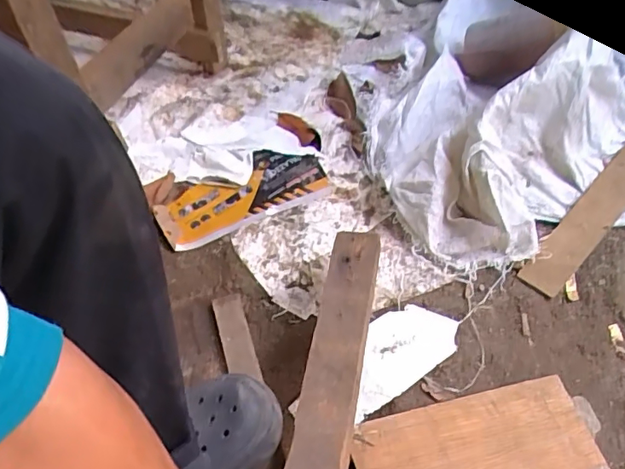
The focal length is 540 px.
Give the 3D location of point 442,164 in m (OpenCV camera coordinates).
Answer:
(0.192, -0.103, 0.800)

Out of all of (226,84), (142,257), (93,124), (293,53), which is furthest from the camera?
(293,53)

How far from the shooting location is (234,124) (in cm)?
104.0

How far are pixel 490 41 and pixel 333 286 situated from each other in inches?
23.59

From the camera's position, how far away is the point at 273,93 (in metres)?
1.133

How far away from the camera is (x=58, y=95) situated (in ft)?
0.832

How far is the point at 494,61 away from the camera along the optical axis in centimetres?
102.8

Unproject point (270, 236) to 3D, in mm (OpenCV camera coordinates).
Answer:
(-65, 4, 856)

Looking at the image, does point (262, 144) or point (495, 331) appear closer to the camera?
point (495, 331)

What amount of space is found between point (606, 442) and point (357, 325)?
318 millimetres

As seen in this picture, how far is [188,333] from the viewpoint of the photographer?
728mm

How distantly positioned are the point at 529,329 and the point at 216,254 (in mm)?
471

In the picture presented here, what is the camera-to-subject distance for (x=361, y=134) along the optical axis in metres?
0.979

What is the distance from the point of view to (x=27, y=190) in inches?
9.09

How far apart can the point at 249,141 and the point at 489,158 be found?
1.445 ft

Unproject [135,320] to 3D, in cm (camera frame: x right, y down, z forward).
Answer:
(-11.3, 5.5, 35.1)

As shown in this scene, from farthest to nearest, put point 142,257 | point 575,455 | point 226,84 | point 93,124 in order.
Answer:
1. point 226,84
2. point 575,455
3. point 142,257
4. point 93,124

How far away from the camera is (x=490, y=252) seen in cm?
78.0

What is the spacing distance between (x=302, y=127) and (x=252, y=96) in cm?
16.5

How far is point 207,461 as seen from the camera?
54.1 centimetres

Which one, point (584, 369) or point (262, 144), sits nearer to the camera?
point (584, 369)

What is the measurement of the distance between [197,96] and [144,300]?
84.0cm

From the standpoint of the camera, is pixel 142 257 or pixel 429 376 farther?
pixel 429 376
